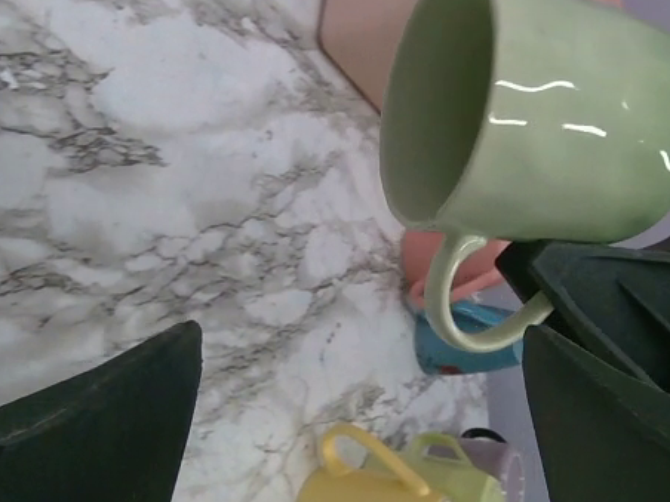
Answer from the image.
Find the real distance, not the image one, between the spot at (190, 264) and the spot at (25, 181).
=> 10.6 cm
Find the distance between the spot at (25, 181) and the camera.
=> 28.3 cm
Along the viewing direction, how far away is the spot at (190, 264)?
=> 36.3 cm
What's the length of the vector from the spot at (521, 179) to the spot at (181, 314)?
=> 24.3 cm
